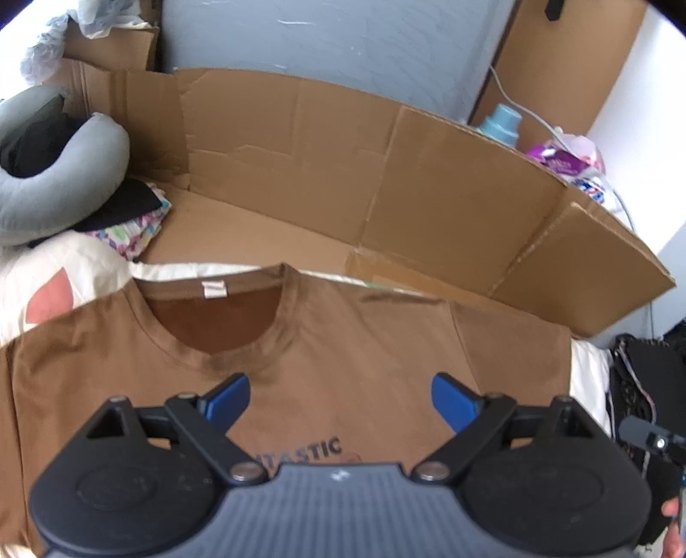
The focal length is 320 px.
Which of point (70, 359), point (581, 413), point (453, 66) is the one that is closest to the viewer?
point (581, 413)

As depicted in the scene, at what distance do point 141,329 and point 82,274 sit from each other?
0.349 ft

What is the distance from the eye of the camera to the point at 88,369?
25.6cm

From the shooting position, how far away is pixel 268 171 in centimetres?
42.0

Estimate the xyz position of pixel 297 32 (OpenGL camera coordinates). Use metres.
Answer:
(-0.049, 0.320, -0.276)

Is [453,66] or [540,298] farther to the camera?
[540,298]

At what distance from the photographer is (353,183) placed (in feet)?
1.302

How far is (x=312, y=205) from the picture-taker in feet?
1.457

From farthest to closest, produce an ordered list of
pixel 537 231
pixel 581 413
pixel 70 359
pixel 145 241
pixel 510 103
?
pixel 510 103, pixel 145 241, pixel 537 231, pixel 70 359, pixel 581 413

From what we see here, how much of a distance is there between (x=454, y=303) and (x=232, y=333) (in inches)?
11.13

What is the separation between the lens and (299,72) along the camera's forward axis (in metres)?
0.317

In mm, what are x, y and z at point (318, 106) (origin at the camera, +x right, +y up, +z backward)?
(-24, 231, -327)

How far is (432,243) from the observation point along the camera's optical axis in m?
0.425

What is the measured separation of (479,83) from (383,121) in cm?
15.8

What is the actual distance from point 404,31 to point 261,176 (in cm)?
28.1

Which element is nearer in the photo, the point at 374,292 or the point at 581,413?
the point at 581,413

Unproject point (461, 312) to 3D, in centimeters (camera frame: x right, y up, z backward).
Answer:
(16.4, -1.5, -40.3)

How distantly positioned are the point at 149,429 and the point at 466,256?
16.80 inches

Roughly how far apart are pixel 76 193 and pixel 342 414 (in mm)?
407

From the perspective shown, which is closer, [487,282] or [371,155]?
[371,155]

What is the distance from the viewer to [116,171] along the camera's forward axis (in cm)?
32.6

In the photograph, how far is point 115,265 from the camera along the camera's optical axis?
0.324 m

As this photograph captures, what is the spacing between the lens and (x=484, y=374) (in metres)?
0.359
